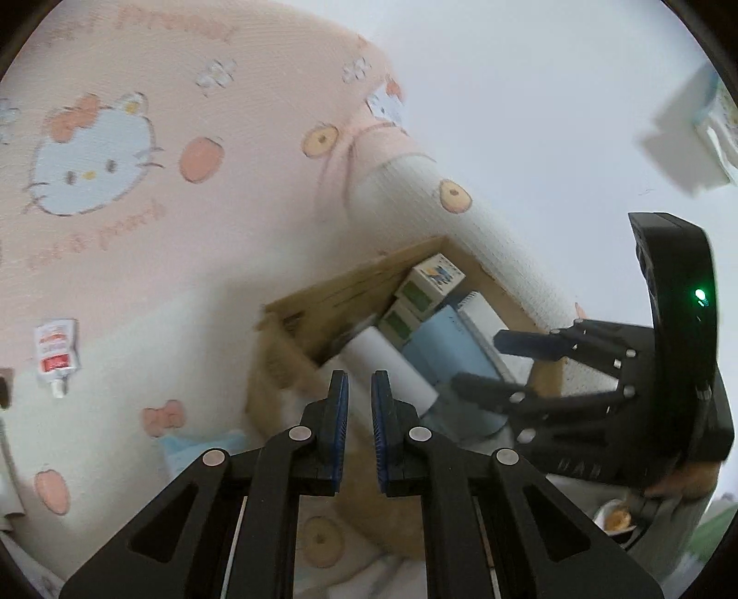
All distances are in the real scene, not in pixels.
From the point at (329,545) to the point at (425,237) it is 0.435 metres.
From where the picture was taken, the point at (329,545) is about 0.228 metres away.
Given the point at (436,390) and the point at (425,237), the farther one from the lens is the point at (425,237).
The camera is separated from the point at (401,100) by 0.460 metres.
The z-distance from the camera to the point at (416,102) is 0.471 metres.
The distance from the camera to the point at (501,323) is 0.357 metres.
The vector from the point at (416,102) to the point at (501,323) has a length of 0.470 metres.
